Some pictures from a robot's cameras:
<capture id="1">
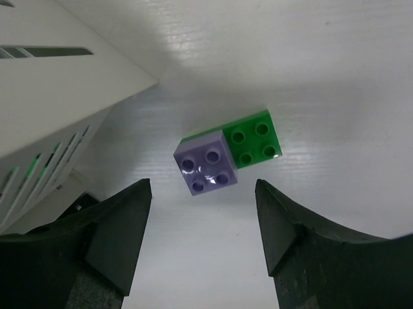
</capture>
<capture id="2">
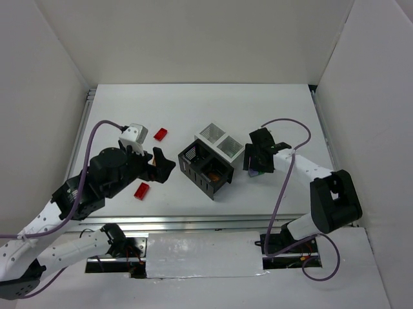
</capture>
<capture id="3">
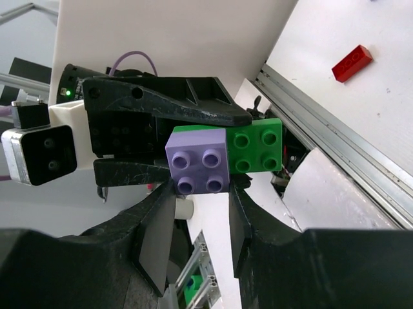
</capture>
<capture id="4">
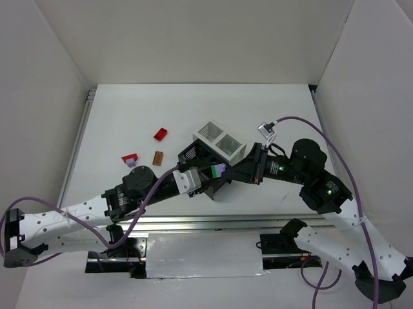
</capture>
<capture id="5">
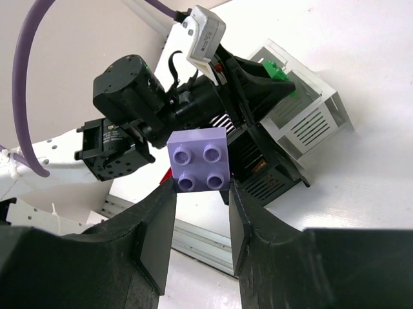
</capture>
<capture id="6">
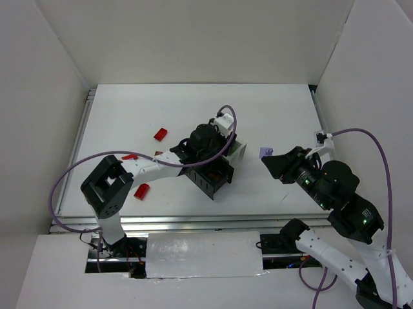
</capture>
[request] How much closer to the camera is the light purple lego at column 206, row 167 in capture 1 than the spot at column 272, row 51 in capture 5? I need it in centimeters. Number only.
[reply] 28.1
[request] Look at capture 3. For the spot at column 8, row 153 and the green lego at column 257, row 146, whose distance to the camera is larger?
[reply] spot at column 8, row 153
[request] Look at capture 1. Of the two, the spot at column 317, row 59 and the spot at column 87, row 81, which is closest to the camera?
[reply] spot at column 87, row 81
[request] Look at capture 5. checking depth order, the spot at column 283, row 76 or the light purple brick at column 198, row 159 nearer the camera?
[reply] light purple brick at column 198, row 159
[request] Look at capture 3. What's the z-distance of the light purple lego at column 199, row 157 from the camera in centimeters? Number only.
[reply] 13.2
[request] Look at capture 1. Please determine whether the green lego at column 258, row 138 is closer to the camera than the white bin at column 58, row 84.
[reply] nope
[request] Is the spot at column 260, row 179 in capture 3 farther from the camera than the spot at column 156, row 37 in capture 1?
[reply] yep
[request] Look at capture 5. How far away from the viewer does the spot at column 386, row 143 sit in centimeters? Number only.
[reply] 39.4
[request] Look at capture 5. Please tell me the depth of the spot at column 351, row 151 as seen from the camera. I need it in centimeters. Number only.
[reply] 42.2
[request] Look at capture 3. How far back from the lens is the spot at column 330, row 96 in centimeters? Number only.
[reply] 51.8
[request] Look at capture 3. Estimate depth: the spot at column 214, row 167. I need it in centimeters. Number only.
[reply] 13.0
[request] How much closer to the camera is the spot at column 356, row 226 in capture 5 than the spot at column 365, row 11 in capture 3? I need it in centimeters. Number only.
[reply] 9.7
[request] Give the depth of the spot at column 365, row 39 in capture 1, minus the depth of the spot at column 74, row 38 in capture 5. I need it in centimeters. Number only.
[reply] -65.9
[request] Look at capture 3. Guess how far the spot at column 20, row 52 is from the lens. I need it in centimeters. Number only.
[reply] 163.9
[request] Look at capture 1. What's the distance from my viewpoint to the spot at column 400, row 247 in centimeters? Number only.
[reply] 3.7
